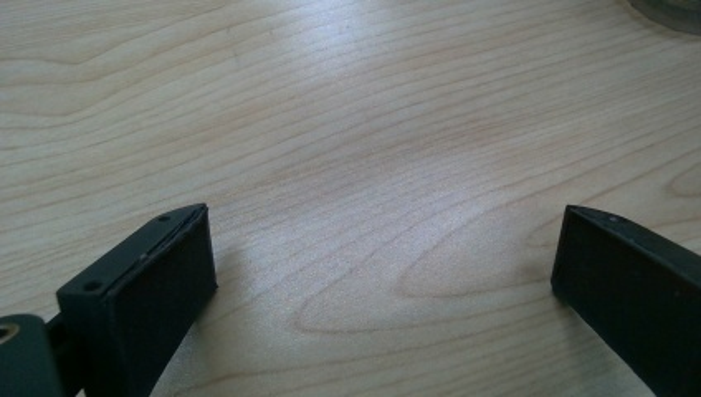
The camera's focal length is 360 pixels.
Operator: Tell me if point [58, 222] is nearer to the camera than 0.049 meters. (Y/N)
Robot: N
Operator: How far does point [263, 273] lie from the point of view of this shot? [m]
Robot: 0.098 meters
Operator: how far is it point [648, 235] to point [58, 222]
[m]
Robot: 0.147 meters
